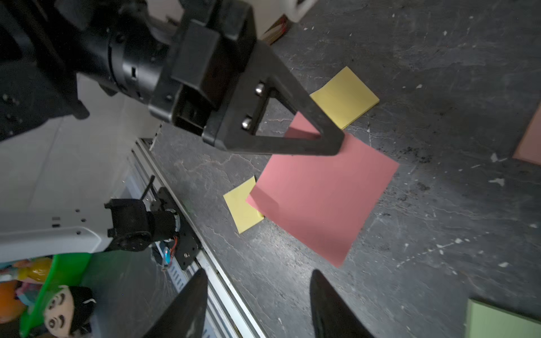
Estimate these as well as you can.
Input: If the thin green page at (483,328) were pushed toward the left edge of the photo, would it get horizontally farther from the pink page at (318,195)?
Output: No.
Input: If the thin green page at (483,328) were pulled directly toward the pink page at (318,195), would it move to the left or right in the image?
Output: Left.
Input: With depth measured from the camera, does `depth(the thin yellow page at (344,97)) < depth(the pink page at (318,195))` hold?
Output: No.
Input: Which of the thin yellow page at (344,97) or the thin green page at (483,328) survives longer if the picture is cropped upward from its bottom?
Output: The thin yellow page.
